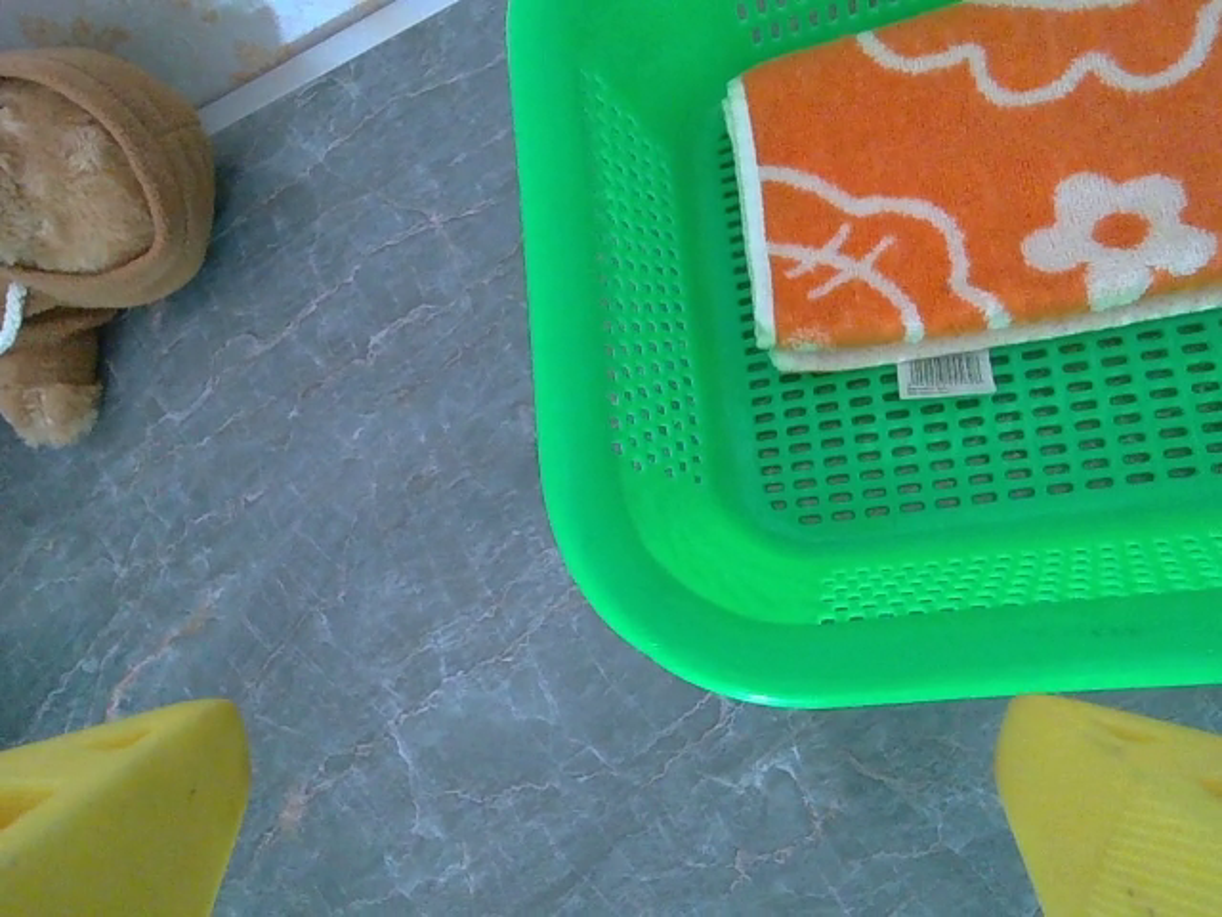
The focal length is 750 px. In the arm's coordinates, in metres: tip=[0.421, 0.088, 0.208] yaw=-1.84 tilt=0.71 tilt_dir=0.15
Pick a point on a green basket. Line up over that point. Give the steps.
Green basket: at (804, 539)
Going straight down, the gripper lands at: (745, 668)
Offset right in the picture: about 0.007 m
Offset up in the picture: about 0.037 m
Picture right, in the arm's axes = (cos(yaw), sin(yaw)) = (cos(-1.84), sin(-1.84)) = (-0.266, -0.964)
Picture up, in the arm's axes = (-sin(yaw), cos(yaw)) = (0.964, -0.266)
Move = offset right * picture right + offset up * picture up = 0.007 * (-0.266, -0.964) + 0.037 * (0.964, -0.266) = (0.034, -0.017) m
Goal = tip + move = (0.421, 0.088) + (0.034, -0.017) = (0.455, 0.071) m
Length of the move = sqrt(0.034^2 + (-0.017)^2) = 0.038 m
Lined up before moving (within 0.02 m)? 0.038 >= 0.02, so no
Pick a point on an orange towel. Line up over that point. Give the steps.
Orange towel: at (986, 172)
Going straight down, the gripper lands at: (745, 668)
Offset right in the picture: about 0.074 m
Offset up in the picture: about 0.156 m
Picture right, in the arm's axes = (cos(yaw), sin(yaw)) = (cos(-1.84), sin(-1.84)) = (-0.266, -0.964)
Picture up, in the arm's axes = (-sin(yaw), cos(yaw)) = (0.964, -0.266)
Move = offset right * picture right + offset up * picture up = 0.074 * (-0.266, -0.964) + 0.156 * (0.964, -0.266) = (0.131, -0.113) m
Goal = tip + move = (0.421, 0.088) + (0.131, -0.113) = (0.552, -0.025) m
Length of the move = sqrt(0.131^2 + (-0.113)^2) = 0.173 m
Lined up before moving (within 0.02 m)? 0.173 >= 0.02, so no
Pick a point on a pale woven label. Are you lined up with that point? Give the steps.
Pale woven label: at (957, 373)
Going straight down, the gripper lands at: (745, 668)
Offset right in the picture: about 0.061 m
Offset up in the picture: about 0.091 m
Picture right, in the arm's axes = (cos(yaw), sin(yaw)) = (cos(-1.84), sin(-1.84)) = (-0.266, -0.964)
Picture up, in the arm's axes = (-sin(yaw), cos(yaw)) = (0.964, -0.266)
Move = offset right * picture right + offset up * picture up = 0.061 * (-0.266, -0.964) + 0.091 * (0.964, -0.266) = (0.071, -0.083) m
Goal = tip + move = (0.421, 0.088) + (0.071, -0.083) = (0.492, 0.005) m
Length of the move = sqrt(0.071^2 + (-0.083)^2) = 0.109 m
Lined up (within 0.02 m)? 0.109 >= 0.02, so no
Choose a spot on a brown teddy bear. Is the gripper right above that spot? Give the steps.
Brown teddy bear: at (107, 190)
Going straight down, the gripper lands at: (745, 668)
Offset right in the picture: about -0.269 m
Offset up in the picture: about 0.185 m
Picture right, in the arm's axes = (cos(yaw), sin(yaw)) = (cos(-1.84), sin(-1.84)) = (-0.266, -0.964)
Picture up, in the arm's axes = (-sin(yaw), cos(yaw)) = (0.964, -0.266)
Move = offset right * picture right + offset up * picture up = -0.269 * (-0.266, -0.964) + 0.185 * (0.964, -0.266) = (0.250, 0.210) m
Goal = tip + move = (0.421, 0.088) + (0.250, 0.210) = (0.671, 0.298) m
Length of the move = sqrt(0.250^2 + 0.210^2) = 0.326 m
Lined up (within 0.02 m)? 0.326 >= 0.02, so no
